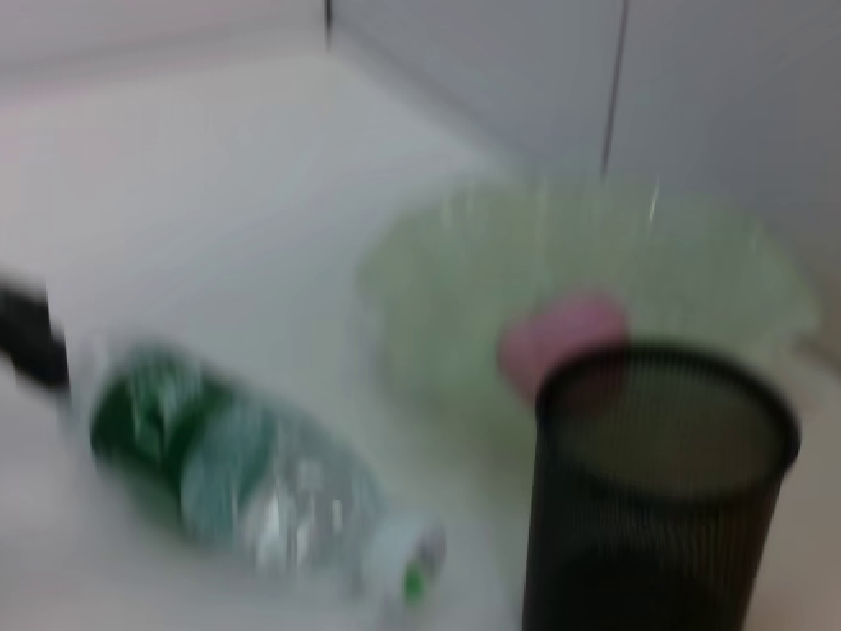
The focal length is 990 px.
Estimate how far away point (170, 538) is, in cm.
42.1
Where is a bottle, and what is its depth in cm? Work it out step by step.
Location: (252, 475)
Opposite edges: (217, 544), (287, 402)
Apparent span = sqrt((287 - 217)^2 + (544 - 402)^2) = 158 px
Physical span ≈ 6.3 cm
Distance = focal length * physical span / apparent span = 990 * 6.3 / 158 = 39.5 cm
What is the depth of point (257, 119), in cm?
79.6
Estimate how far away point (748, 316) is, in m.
0.510
